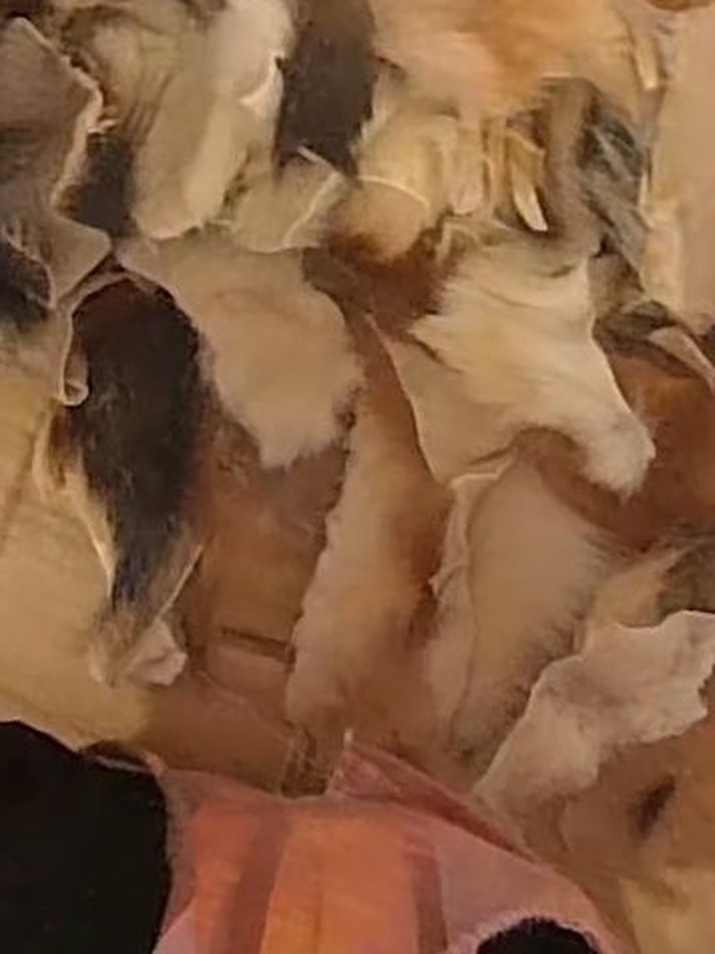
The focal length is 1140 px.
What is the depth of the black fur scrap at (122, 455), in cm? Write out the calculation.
Endpoints: (135, 279), (104, 679)
Actual size ~ 17.2 cm
Size in pixels = sqrt((135 - 104)**2 + (679 - 279)**2) = 401 px
Depth = focal length * actual size / size in pixels = 1140 * 17.2 / 401 = 48.9 cm
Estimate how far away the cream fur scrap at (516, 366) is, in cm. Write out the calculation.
Endpoints: (416, 320), (644, 479)
Actual size ~ 11.2 cm
Size in pixels = sqrt((644 - 416)**2 + (479 - 320)**2) = 278 px
Depth = focal length * actual size / size in pixels = 1140 * 11.2 / 278 = 45.9 cm
